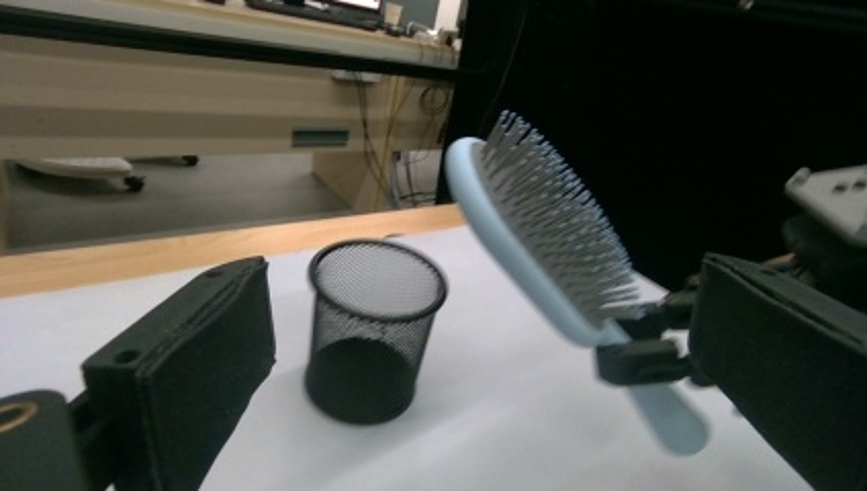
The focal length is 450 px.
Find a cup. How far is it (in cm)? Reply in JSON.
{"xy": [373, 330], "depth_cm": 25.8}
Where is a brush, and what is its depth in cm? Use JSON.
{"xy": [542, 240], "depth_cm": 20.3}
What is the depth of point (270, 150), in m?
1.487
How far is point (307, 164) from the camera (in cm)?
230.0
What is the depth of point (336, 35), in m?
1.366
